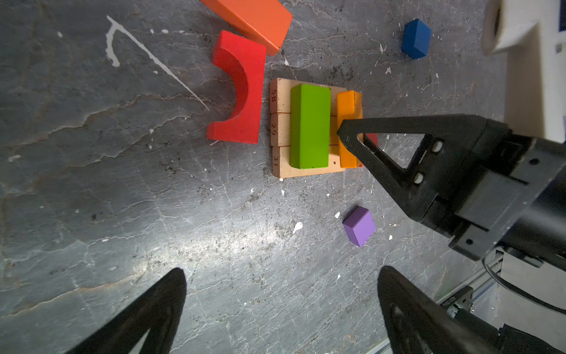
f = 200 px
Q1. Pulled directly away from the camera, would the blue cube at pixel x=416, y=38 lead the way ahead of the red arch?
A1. Yes

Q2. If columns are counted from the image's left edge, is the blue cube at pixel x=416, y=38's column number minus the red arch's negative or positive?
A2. Positive

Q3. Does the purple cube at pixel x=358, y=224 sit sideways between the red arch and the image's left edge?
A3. No

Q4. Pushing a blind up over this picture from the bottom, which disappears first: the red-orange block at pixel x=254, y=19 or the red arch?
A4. The red arch

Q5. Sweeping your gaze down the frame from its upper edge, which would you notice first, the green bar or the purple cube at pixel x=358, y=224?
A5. The green bar

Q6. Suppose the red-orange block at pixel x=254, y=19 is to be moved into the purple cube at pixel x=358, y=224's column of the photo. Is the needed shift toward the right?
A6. Yes

